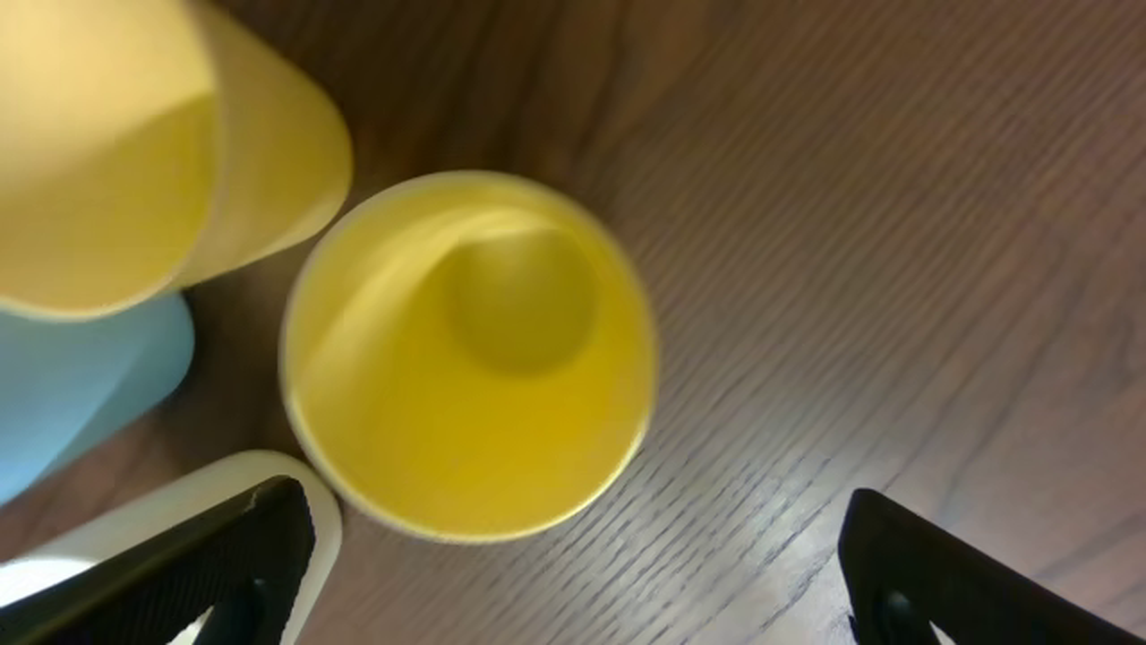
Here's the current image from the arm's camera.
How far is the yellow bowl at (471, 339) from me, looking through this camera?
20.0 centimetres
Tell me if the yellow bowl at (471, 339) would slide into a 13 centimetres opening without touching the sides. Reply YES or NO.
YES
